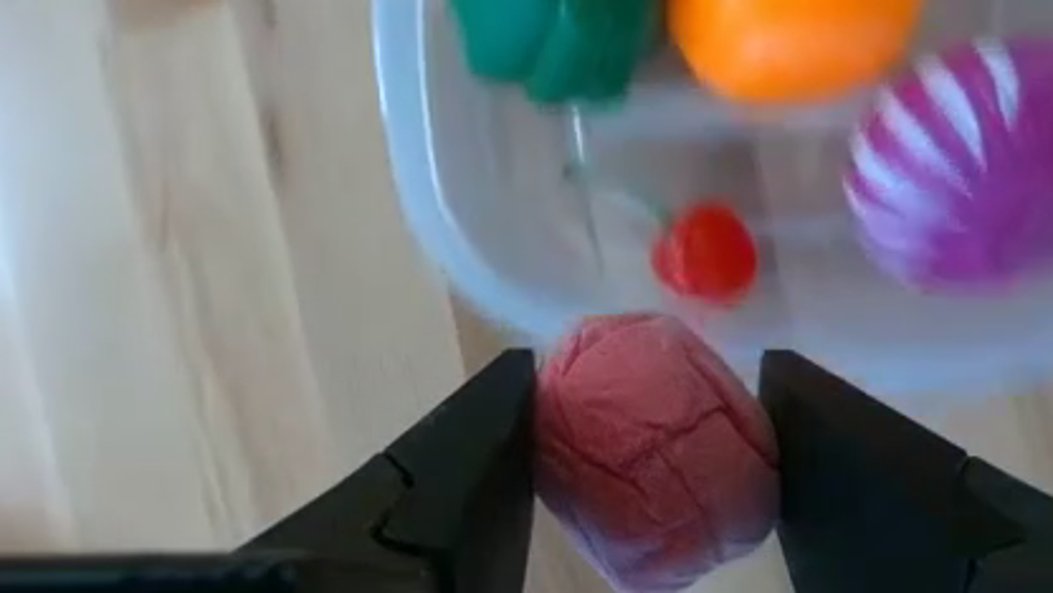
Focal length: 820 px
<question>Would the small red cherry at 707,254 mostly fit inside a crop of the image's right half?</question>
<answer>Yes</answer>
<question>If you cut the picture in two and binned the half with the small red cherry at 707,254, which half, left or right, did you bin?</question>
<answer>Right</answer>
